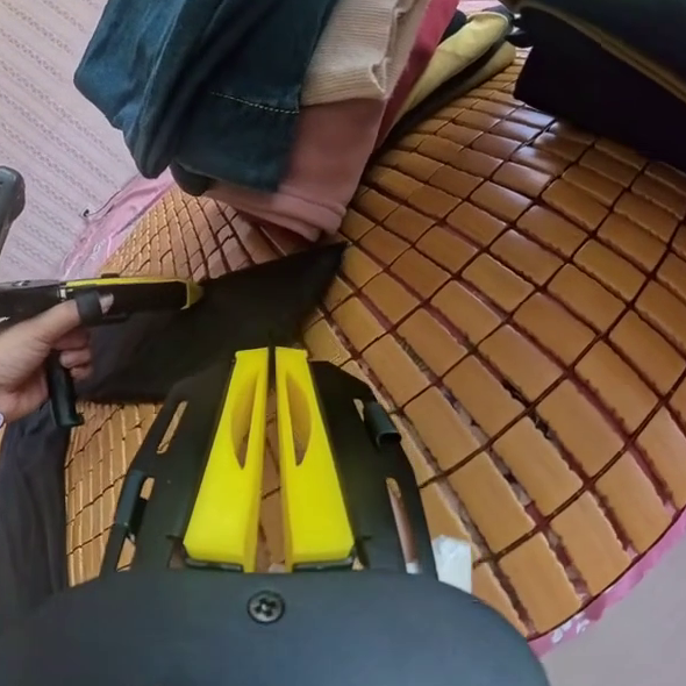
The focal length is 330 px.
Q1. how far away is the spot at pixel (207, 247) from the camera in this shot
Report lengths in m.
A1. 0.329 m

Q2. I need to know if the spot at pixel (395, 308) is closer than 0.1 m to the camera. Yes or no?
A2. no

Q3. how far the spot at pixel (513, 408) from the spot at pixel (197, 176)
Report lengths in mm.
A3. 225 mm

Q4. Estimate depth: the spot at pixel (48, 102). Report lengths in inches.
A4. 32.9 in

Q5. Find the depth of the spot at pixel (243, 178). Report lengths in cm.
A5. 17.1 cm

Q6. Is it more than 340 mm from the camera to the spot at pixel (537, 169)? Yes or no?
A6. no

